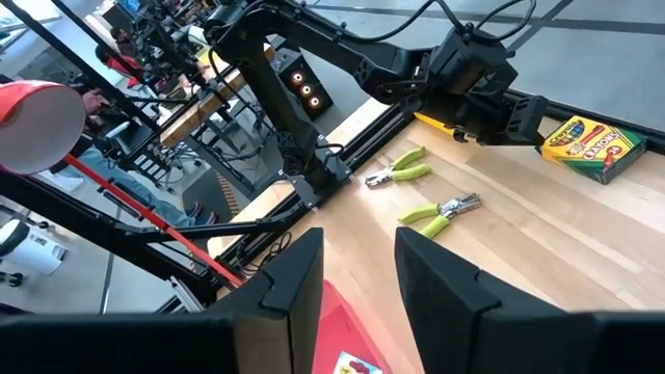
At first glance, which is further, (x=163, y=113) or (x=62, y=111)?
(x=163, y=113)

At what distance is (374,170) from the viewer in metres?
0.723

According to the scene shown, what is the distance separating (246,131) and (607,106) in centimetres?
251.1

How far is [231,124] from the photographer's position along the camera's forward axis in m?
3.219

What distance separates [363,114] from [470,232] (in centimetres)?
45.3

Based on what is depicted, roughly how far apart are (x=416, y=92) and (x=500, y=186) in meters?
0.206

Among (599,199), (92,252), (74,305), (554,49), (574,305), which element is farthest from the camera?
(92,252)

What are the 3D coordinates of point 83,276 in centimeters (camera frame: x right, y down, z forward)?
(-246.4, 89.3, 332.3)

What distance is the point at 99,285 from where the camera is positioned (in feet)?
9.897

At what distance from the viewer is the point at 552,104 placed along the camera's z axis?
0.566 meters

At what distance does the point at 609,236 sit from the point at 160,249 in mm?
742

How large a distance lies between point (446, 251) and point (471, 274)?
13mm

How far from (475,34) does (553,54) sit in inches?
72.49

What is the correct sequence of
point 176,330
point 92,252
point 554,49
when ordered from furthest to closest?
point 92,252 > point 554,49 > point 176,330

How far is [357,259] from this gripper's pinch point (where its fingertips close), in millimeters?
504

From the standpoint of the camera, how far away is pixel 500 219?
1.646 feet

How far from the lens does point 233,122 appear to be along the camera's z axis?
321.9cm

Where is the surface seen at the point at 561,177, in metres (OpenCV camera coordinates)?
(0.338, -0.015, 0.491)

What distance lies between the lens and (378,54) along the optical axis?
1.562ft

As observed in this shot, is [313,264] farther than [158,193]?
No

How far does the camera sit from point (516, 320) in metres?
0.052

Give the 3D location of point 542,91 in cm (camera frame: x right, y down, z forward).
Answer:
(108.6, -48.9, 171.8)

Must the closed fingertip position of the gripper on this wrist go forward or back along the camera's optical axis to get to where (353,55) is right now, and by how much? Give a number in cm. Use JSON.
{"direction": "forward", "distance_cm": 36.7}

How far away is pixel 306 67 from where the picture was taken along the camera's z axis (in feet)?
8.406

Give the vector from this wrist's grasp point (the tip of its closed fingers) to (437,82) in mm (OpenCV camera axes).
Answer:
(139, -165, 362)

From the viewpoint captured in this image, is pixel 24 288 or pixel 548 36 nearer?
pixel 548 36

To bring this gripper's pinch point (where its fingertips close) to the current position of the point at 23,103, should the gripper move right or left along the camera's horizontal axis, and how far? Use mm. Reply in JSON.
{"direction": "left", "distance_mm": 384}
